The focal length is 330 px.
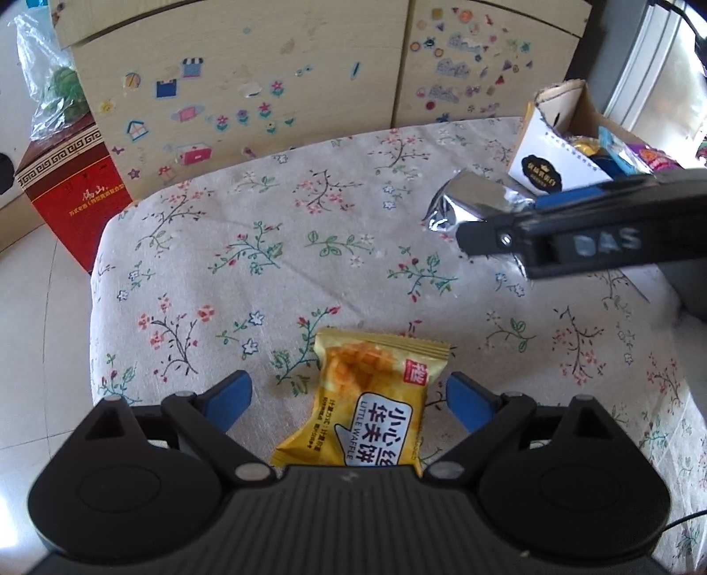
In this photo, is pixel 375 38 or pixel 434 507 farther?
pixel 375 38

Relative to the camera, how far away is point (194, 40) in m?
0.162

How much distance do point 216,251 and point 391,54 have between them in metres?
0.223

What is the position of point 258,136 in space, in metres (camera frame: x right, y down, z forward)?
(-0.080, -0.141, 0.260)

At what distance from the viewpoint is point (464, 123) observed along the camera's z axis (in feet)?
1.045

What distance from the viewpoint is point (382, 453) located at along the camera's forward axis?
0.418 feet

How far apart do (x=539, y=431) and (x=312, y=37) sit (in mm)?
281

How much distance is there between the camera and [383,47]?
0.728ft

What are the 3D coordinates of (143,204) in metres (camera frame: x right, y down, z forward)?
(-0.173, -0.077, 0.230)

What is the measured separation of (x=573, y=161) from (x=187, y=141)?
31.8 cm

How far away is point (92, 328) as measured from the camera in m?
0.180

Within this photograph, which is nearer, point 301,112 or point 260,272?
point 260,272

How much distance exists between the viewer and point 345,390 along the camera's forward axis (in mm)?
144

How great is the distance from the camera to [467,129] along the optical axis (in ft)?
1.024

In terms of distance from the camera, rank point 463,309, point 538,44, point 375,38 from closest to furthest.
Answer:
point 463,309 → point 375,38 → point 538,44

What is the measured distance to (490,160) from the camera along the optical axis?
28.1 centimetres

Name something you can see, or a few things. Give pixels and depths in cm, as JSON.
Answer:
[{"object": "floral cloth", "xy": [248, 274], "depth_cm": 19.7}, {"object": "yellow waffle packet", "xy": [369, 409], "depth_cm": 13.9}]

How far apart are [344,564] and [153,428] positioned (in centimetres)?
7.2
